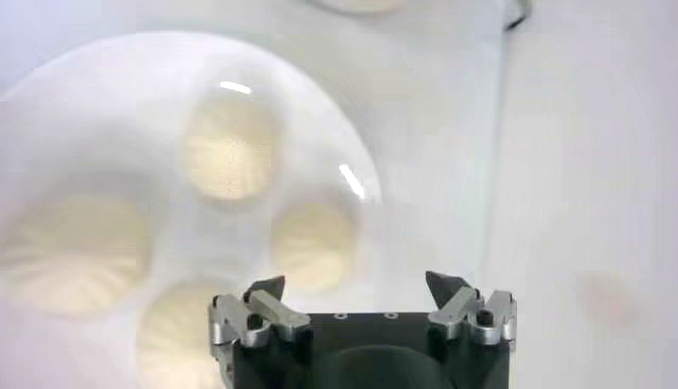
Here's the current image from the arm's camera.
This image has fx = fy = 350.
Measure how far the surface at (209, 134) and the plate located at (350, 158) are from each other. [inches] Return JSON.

{"estimate_in": 5.0}

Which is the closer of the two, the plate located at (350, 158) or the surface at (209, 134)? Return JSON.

{"estimate": "surface at (209, 134)"}

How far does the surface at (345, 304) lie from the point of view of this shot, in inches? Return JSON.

{"estimate_in": 13.5}

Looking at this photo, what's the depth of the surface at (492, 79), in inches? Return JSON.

{"estimate_in": 18.9}

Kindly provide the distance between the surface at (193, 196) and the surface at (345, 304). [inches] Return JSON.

{"estimate_in": 6.8}

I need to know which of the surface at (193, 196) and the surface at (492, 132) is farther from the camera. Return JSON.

{"estimate": "surface at (492, 132)"}

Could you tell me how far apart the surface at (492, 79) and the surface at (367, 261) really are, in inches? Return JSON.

{"estimate_in": 12.6}

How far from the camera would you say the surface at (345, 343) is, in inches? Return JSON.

{"estimate_in": 5.8}

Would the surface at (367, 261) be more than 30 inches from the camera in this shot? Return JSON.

{"estimate": false}

